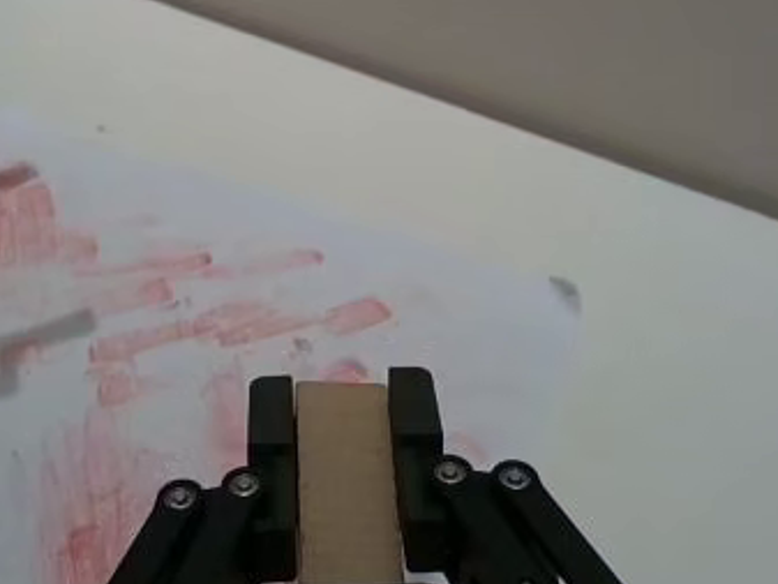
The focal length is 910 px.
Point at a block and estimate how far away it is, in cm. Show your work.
Pixel: (347, 502)
Edges: (300, 485), (396, 483)
Size in pixels = sqrt((396 - 300)^2 + (485 - 483)^2) = 96 px
Real size: about 1.6 cm
Depth = focal length * real size / size in pixels = 910 * 1.6 / 96 = 15.2 cm
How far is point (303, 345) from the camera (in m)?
0.291
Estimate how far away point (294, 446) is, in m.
0.155
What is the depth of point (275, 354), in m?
0.288
